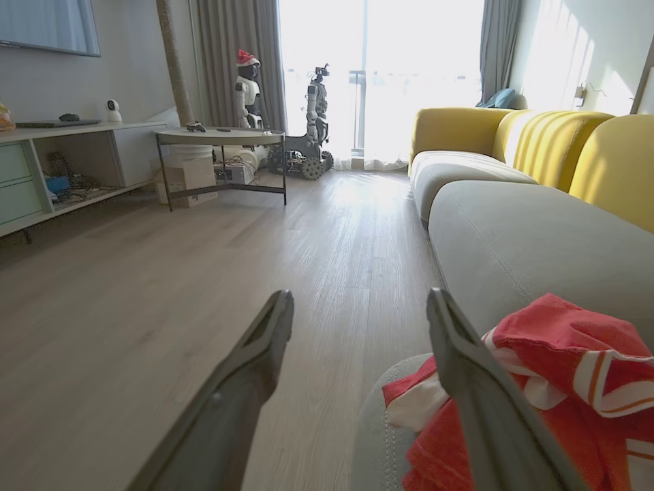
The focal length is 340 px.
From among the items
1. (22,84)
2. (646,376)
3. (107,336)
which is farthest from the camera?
(22,84)

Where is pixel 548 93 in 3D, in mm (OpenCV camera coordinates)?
(1659, -1141, 2396)

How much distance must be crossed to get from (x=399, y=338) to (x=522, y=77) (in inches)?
120.18

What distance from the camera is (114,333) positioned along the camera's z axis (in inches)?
43.22

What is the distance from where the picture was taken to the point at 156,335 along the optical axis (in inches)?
42.73

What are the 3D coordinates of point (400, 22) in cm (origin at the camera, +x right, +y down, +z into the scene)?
(74.9, -226.4, 336.3)

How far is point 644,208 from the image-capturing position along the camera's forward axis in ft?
3.16

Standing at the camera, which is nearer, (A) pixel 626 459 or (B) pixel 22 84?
(A) pixel 626 459

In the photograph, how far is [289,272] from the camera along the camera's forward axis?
1.46 meters

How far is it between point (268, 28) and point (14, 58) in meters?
2.27

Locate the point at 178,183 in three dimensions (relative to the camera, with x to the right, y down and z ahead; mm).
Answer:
(-952, -400, 2269)

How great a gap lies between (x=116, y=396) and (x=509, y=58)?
400.7cm

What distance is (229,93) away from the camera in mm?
3611

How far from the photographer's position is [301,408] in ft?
2.65

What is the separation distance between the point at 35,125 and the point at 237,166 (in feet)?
4.19

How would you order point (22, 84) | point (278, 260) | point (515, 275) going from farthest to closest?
1. point (22, 84)
2. point (278, 260)
3. point (515, 275)

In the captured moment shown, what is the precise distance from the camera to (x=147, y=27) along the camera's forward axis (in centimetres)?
277.9

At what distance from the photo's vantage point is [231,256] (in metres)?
1.63

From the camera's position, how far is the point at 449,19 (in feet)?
10.73

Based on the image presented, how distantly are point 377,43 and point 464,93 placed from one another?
1042 mm

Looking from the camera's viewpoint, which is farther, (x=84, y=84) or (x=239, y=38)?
(x=239, y=38)

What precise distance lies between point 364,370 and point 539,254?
0.53m

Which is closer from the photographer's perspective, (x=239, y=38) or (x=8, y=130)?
(x=8, y=130)
